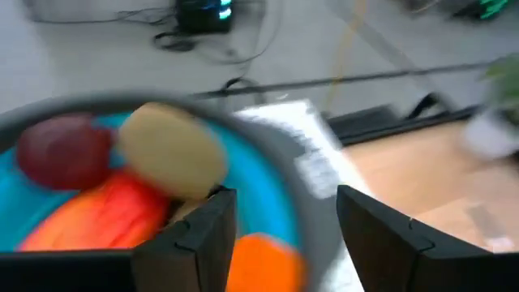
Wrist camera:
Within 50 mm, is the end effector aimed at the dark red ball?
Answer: No
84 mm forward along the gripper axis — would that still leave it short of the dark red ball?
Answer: No
